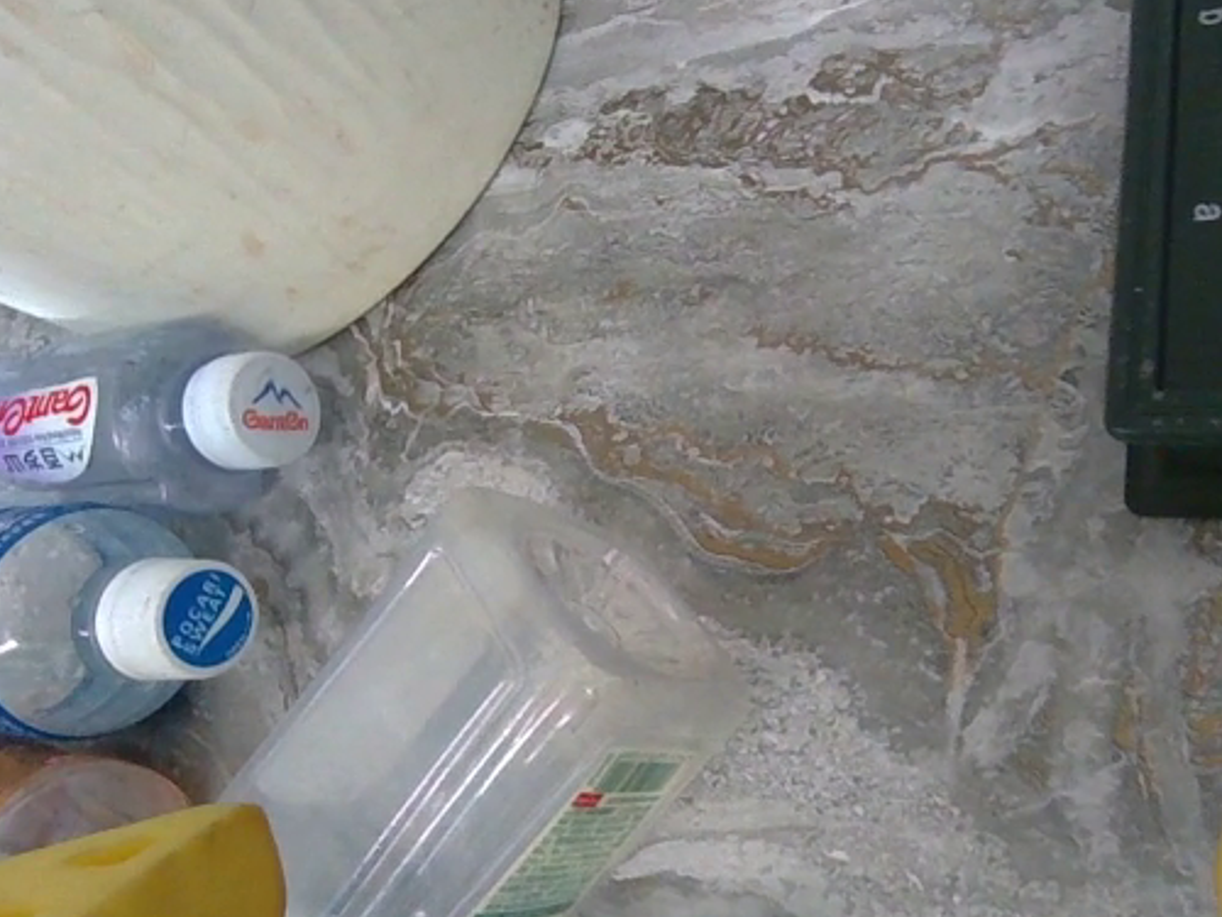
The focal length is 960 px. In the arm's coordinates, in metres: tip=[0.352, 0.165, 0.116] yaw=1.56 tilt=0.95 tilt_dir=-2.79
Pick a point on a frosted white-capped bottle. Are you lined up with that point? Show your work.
Frosted white-capped bottle: at (529, 693)
Going straight down, the gripper lands at: (986, 874)
Offset right in the picture ≈ -0.057 m
Offset up in the picture ≈ 0.027 m
Picture right, in the arm's axes = (cos(yaw), sin(yaw)) = (cos(1.56), sin(1.56)) = (0.011, 1.000)
Picture up, in the arm's axes = (-sin(yaw), cos(yaw)) = (-1.000, 0.011)
Move = offset right × picture right + offset up × picture up = -0.057 × (0.011, 1.000) + 0.027 × (-1.000, 0.011) = (-0.028, -0.057) m
Goal = tip + move = (0.352, 0.165) + (-0.028, -0.057) = (0.324, 0.108) m
Length of the move = √((-0.028)² + (-0.057)²) = 0.064 m
Lined up (within 0.02 m)? 0.064 ≥ 0.02, so no
